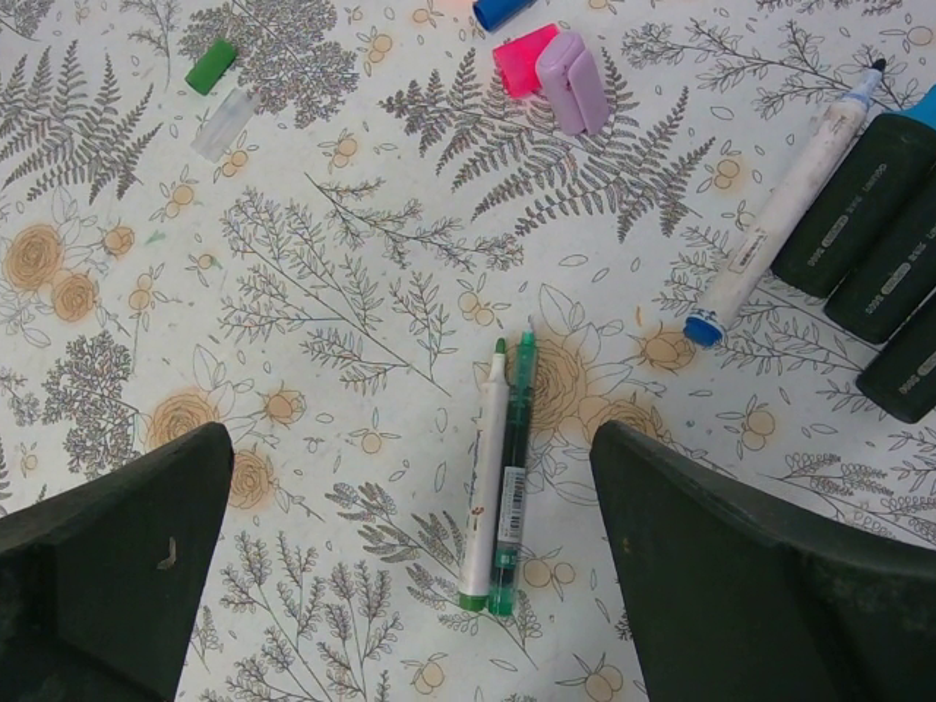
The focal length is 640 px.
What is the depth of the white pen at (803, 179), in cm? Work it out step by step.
Physical span ≈ 13.4 cm
Endpoints: (695, 342), (876, 71)
Span in the image = √((876 - 695)² + (342 - 71)²) = 326 px
Depth = focal length × physical span / span in the image = 640 × 13.4 / 326 = 26.3 cm
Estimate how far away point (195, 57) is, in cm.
35.8
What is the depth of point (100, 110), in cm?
36.8
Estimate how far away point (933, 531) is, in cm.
22.6
